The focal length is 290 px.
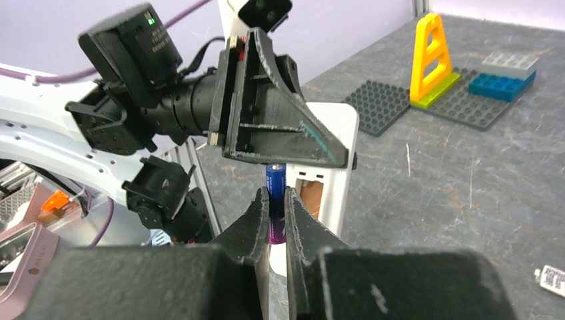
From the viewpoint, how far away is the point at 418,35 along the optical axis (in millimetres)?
441

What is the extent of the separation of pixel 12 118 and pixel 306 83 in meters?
0.57

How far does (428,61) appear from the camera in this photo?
462 millimetres

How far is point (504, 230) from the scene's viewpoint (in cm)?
32.4

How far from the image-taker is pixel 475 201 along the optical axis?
0.36 meters

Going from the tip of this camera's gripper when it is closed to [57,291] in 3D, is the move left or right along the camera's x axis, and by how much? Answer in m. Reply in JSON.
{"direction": "left", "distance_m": 0.023}

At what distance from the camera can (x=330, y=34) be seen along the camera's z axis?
2.423 feet

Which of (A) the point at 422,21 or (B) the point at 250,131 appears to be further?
(A) the point at 422,21

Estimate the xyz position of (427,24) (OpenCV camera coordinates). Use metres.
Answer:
(0.219, -0.204, 0.428)

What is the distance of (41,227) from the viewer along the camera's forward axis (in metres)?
0.61

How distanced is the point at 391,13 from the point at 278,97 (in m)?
0.72

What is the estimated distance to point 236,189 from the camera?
0.54 metres

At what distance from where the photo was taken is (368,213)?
404 millimetres

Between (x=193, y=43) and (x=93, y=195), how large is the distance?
45.0cm

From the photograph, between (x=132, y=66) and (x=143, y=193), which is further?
(x=143, y=193)

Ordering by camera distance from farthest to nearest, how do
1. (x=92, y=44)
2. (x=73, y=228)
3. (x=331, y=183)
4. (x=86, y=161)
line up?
1. (x=73, y=228)
2. (x=86, y=161)
3. (x=92, y=44)
4. (x=331, y=183)

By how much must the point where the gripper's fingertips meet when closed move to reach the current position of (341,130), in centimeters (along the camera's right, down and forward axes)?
(4.4, -3.9, 5.5)

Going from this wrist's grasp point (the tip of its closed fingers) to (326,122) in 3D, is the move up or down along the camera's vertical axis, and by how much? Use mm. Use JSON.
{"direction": "up", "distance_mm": 45}

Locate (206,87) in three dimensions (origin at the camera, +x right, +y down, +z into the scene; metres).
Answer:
(-0.064, -0.063, 0.246)

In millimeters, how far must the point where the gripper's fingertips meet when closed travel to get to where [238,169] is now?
443

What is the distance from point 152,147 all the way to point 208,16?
0.42m

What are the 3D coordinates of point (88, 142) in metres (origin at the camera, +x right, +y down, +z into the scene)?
(-0.213, -0.020, 0.315)

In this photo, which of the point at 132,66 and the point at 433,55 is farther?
the point at 433,55

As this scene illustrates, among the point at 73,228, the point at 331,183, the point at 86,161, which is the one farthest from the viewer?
the point at 73,228

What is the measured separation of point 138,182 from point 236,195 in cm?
18.0

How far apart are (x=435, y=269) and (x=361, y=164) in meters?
0.46

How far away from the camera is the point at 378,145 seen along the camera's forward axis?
487mm
